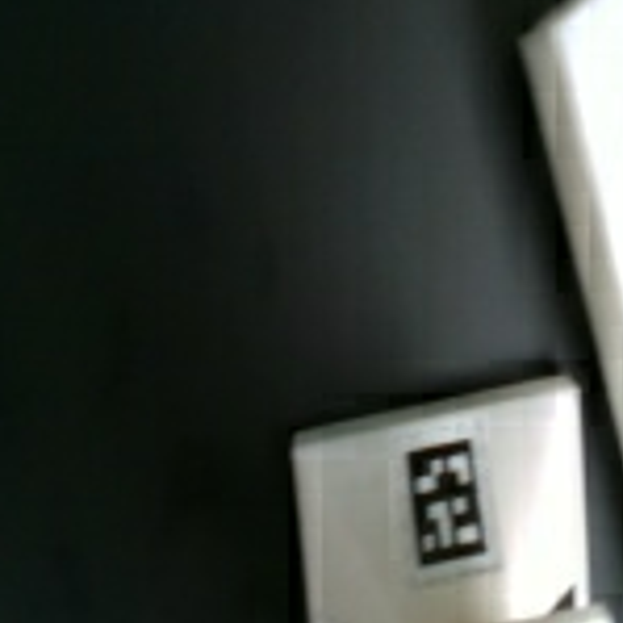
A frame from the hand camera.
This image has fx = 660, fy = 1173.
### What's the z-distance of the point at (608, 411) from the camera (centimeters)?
20.2

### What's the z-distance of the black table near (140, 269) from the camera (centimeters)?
20.2

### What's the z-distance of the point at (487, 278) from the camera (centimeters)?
19.9

